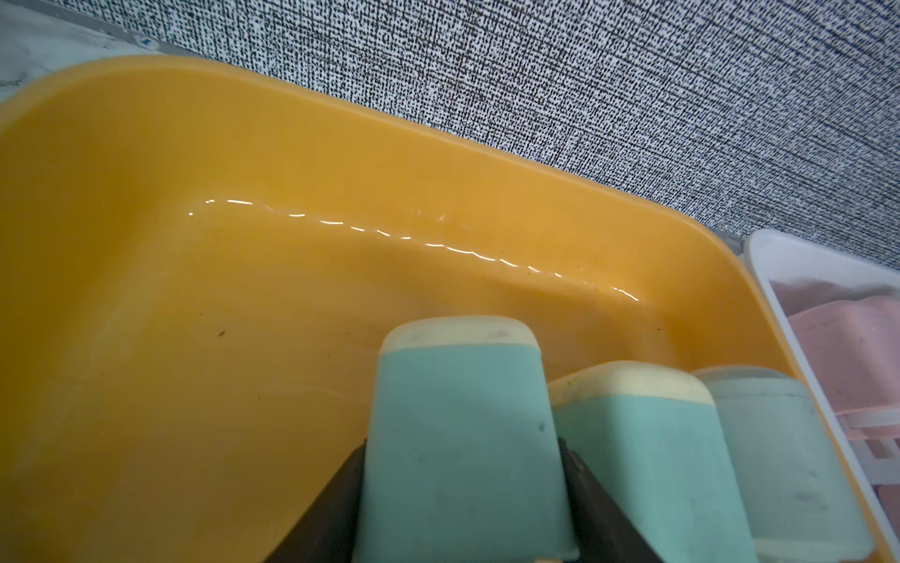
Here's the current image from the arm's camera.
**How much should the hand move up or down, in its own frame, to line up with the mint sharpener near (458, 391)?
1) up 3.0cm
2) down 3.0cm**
1

